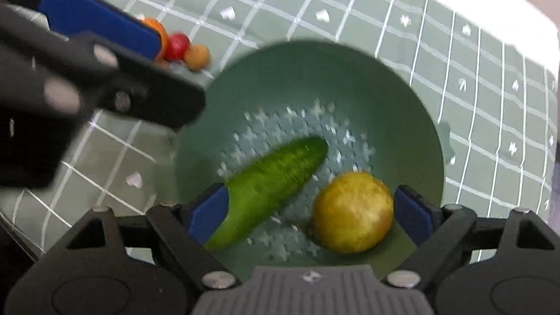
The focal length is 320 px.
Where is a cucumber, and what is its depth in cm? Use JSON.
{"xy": [271, 184], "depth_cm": 21.4}
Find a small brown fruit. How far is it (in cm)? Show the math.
Location: (198, 57)
Edges: (190, 70), (205, 45)
Size in pixels = sqrt((205 - 190)^2 + (70 - 45)^2) = 29 px
Physical size: about 2.8 cm
Distance = focal length * physical size / size in pixels = 320 * 2.8 / 29 = 30.9 cm
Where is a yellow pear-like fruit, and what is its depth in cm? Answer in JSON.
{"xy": [352, 211], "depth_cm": 22.3}
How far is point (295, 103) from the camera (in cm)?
30.1
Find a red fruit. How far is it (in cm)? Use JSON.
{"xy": [178, 44], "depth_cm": 28.4}
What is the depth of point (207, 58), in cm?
29.0
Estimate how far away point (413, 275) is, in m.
0.057
